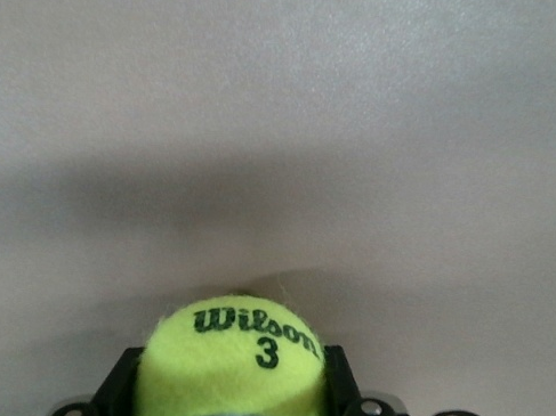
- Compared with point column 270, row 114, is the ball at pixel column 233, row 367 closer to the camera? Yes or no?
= Yes
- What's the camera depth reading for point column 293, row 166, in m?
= 0.160
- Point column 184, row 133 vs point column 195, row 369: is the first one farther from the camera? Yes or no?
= Yes
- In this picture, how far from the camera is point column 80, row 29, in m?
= 0.148
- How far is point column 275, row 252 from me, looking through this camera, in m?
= 0.168
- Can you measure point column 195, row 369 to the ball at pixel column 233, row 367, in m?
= 0.011
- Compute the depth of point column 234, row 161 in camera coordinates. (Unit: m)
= 0.159
